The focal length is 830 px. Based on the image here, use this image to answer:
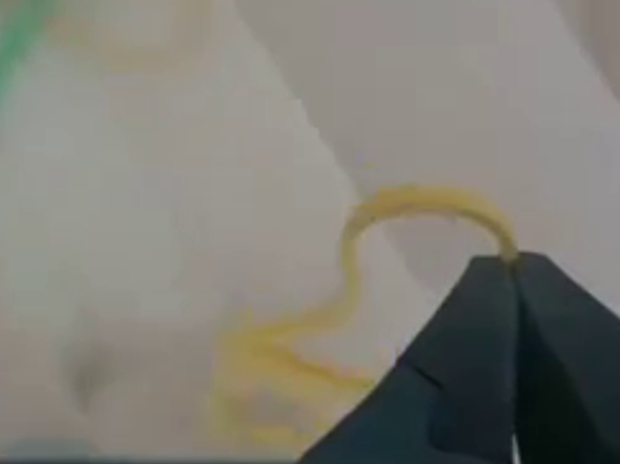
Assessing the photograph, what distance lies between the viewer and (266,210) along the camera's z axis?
9.53 inches

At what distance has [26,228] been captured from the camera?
0.229 m

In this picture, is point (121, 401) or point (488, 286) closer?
point (488, 286)

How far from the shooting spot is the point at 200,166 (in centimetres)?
24.0

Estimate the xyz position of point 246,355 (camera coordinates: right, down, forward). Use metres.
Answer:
(-0.017, 0.034, 0.236)

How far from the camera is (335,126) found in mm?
249

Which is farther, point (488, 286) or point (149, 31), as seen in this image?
point (149, 31)

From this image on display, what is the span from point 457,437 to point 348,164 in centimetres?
18.7

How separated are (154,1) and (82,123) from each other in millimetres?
41

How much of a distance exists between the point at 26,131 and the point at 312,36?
0.084 meters

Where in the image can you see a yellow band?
(327, 319)

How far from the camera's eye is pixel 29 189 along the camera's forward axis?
23.0 centimetres

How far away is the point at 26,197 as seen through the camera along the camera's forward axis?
0.230 meters

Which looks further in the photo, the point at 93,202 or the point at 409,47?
the point at 409,47

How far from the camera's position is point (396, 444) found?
0.063 meters

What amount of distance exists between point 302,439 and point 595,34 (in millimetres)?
162

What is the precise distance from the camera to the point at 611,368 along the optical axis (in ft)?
0.241

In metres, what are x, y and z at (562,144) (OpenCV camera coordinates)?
(0.082, -0.029, 0.263)
